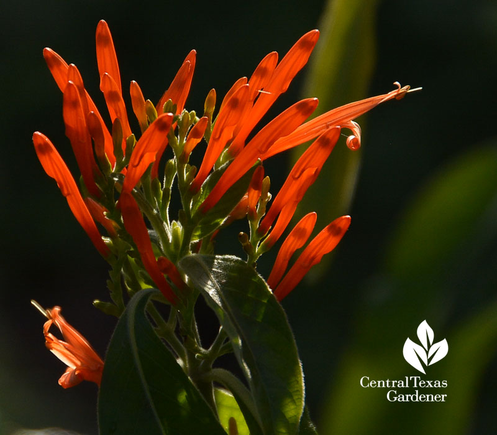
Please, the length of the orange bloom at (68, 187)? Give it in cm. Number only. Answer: 3.1
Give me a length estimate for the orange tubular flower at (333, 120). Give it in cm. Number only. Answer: 3.5
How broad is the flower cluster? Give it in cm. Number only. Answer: 6.6
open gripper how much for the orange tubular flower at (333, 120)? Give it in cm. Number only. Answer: 0.7
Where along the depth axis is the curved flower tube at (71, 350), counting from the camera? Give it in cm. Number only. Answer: 22.6
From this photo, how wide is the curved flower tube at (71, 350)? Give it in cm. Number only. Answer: 0.7
